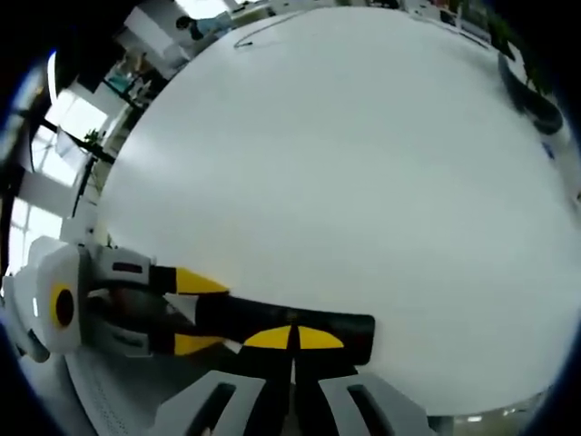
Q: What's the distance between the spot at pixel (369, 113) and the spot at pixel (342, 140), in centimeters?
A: Around 5.0 cm
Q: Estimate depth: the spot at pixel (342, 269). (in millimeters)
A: Around 139 mm
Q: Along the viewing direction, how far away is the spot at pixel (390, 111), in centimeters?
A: Around 15.6 cm
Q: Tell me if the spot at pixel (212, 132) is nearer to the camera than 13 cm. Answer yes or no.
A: No
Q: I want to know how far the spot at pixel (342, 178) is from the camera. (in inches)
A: Around 6.1 in
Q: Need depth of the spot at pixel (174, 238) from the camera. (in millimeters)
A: Around 203 mm
